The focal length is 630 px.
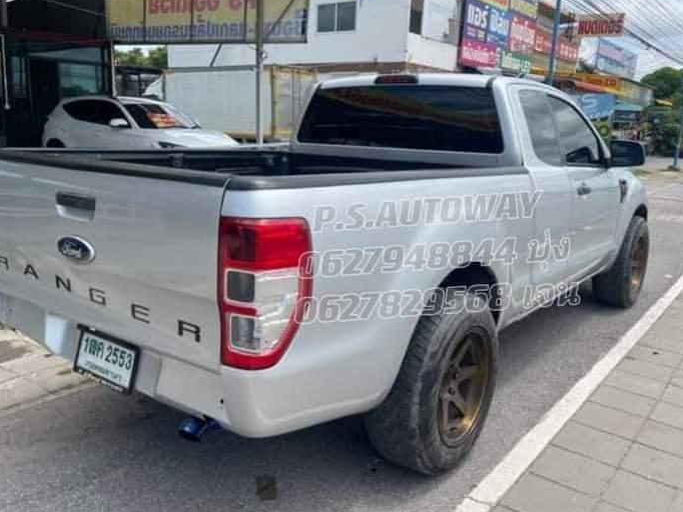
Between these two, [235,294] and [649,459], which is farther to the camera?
[649,459]

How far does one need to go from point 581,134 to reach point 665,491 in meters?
2.54

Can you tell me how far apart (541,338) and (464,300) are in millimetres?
2257

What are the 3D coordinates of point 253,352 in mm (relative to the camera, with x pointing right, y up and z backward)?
(-289, -318, -2067)

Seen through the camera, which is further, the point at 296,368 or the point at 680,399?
the point at 680,399

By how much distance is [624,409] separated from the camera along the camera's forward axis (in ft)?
12.3

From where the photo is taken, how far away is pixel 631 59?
4986 cm

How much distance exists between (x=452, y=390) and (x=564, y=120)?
89.2 inches

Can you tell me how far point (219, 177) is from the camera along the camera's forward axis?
6.76ft

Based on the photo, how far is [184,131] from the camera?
11411mm

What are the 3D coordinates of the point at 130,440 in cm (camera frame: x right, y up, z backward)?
(-108, -95, -322)

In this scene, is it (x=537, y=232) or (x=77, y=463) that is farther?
(x=537, y=232)

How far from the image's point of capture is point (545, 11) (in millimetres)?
36101

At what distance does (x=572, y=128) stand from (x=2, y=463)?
399cm

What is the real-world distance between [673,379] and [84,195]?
12.6 feet

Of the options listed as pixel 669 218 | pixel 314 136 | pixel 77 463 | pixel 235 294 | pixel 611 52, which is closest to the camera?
pixel 235 294

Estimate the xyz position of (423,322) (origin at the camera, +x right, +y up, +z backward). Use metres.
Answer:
(0.36, -0.29, -2.76)

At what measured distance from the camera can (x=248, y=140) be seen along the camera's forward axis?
19.3 m

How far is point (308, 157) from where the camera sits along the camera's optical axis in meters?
4.41

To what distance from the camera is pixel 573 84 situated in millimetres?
27199

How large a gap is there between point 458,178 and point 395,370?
91cm

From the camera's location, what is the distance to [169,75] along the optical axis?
2138 cm

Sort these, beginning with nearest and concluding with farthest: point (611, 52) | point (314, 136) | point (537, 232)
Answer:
point (537, 232) → point (314, 136) → point (611, 52)
